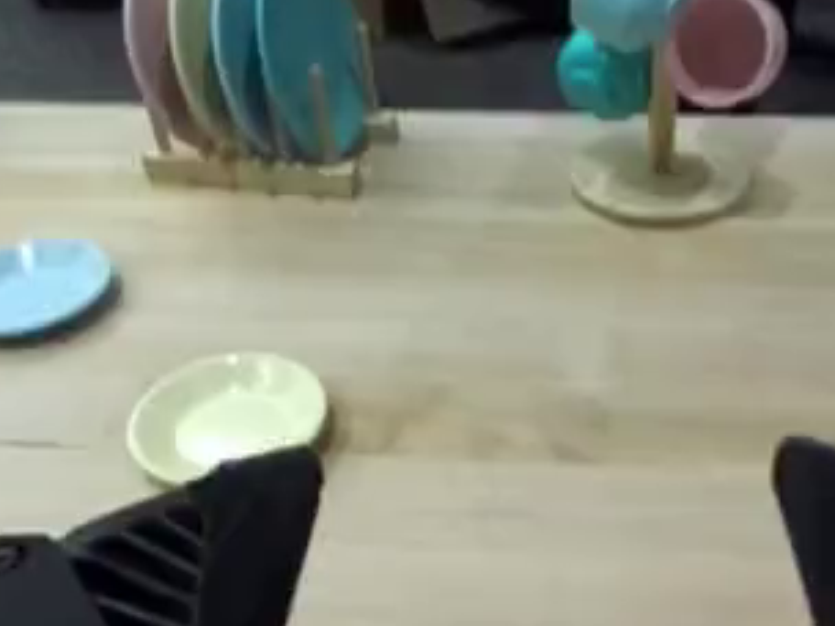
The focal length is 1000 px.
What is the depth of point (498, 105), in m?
2.596
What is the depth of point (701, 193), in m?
0.545
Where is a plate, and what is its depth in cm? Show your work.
Pixel: (237, 404)
Opposite edges: (128, 440), (317, 381)
Size in pixels = sqrt((317 - 128)^2 + (440 - 381)^2) = 198 px
Real size ≈ 7.8 cm
Distance = focal length * real size / size in pixels = 1000 * 7.8 / 198 = 39.4 cm
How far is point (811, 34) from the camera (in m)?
2.751
